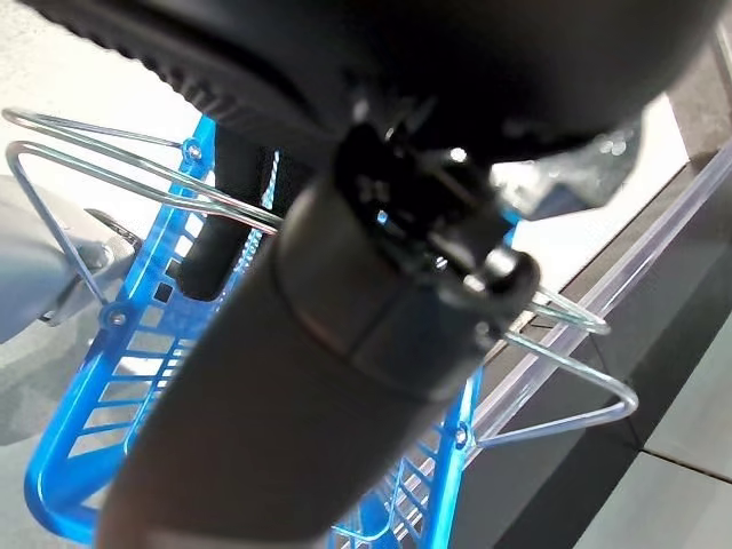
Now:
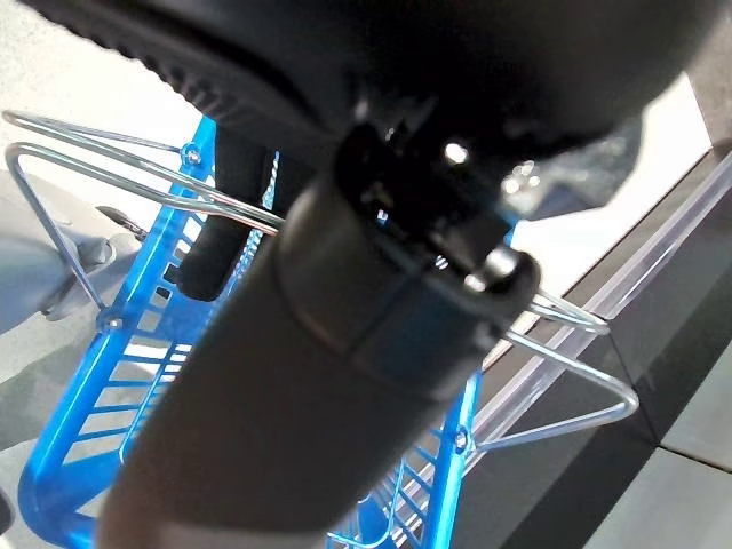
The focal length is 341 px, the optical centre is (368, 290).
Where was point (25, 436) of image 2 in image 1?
[6, 442]
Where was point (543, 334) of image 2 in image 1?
[530, 340]
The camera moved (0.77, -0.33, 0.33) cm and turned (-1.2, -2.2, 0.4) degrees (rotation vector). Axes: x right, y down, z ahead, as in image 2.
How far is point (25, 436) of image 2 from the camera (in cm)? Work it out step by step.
In image 1: (6, 442)
Lens distortion: too large to triangulate
Depth by eye ~ 41.3 cm
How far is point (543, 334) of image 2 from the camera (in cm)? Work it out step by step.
In image 1: (530, 340)
Lens distortion: small
With the camera's turn undone = (530, 340) rotated by (1.2, 2.2, -0.4) degrees = (546, 332)
Shift in x = 546 - 543 = 3 px, too small to triangulate
Depth by eye ~ 64.7 cm
